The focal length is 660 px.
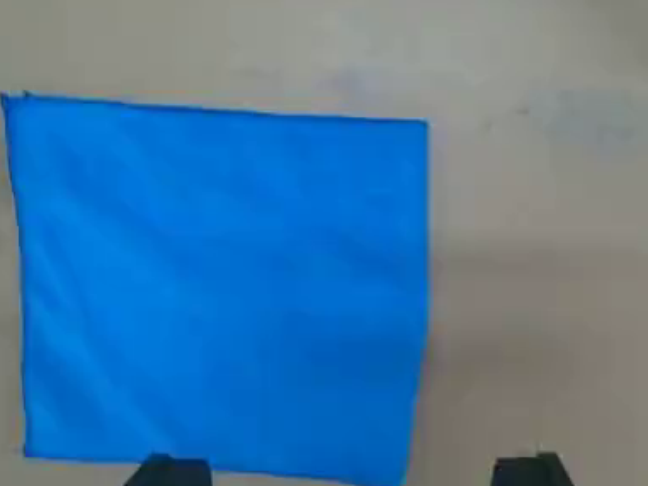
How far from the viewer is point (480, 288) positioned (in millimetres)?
601

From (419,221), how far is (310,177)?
105 mm

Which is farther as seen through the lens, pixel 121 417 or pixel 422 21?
pixel 121 417

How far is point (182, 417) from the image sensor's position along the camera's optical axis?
646mm

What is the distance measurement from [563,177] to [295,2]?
28.3cm

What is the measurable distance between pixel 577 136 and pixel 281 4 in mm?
286

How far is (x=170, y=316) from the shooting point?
24.83 inches

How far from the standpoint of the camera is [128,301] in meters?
0.633

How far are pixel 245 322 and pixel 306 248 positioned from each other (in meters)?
0.091

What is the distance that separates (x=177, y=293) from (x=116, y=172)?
122mm

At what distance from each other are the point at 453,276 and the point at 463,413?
0.447 ft

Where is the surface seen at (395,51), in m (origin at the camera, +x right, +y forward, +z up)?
(0.063, 0.578, 0.168)

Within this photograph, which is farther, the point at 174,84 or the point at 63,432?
the point at 63,432

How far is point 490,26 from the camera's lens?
565mm

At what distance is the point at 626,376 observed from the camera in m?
0.598

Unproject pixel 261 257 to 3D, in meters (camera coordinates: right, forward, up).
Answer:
(-0.056, 0.612, -0.014)

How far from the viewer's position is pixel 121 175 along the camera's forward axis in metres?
0.616

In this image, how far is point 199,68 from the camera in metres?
0.599

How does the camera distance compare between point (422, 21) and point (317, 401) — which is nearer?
point (422, 21)

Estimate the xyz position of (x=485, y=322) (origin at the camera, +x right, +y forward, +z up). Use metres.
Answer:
(0.152, 0.605, -0.074)

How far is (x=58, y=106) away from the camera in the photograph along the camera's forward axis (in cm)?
61.4
